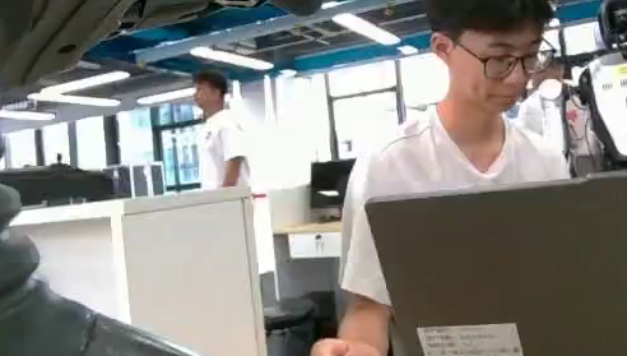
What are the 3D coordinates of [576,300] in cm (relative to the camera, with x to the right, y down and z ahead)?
(15.1, 7.1, 29.9)

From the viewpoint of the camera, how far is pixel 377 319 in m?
0.795

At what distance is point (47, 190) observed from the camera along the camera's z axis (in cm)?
78.1

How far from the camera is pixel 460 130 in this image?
2.802 feet

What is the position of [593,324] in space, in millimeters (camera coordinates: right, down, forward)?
(161, 85, 300)

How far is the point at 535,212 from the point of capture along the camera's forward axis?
0.954 feet

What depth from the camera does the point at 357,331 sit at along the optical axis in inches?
31.32

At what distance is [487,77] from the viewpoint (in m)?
0.790

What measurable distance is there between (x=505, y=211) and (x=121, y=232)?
39.7 centimetres

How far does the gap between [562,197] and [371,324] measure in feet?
1.806

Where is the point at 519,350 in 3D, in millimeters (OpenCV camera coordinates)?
(126, 106, 325)

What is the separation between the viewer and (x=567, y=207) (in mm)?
283

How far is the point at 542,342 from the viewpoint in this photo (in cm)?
31.7

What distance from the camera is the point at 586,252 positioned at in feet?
0.940
